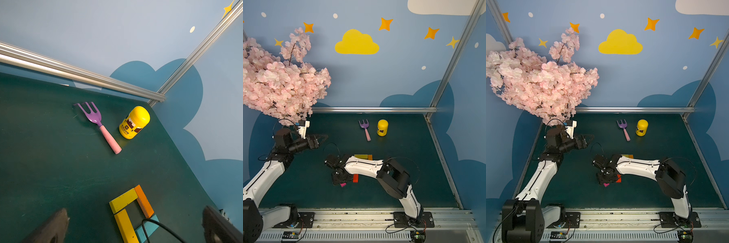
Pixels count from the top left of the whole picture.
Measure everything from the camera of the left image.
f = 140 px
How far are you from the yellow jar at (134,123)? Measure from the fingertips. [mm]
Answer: I'd put it at 374 millimeters.
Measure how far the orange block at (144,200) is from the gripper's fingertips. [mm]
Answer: I'd put it at 333 millimeters.
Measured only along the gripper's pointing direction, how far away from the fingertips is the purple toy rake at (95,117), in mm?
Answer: That'd be 346 millimeters.
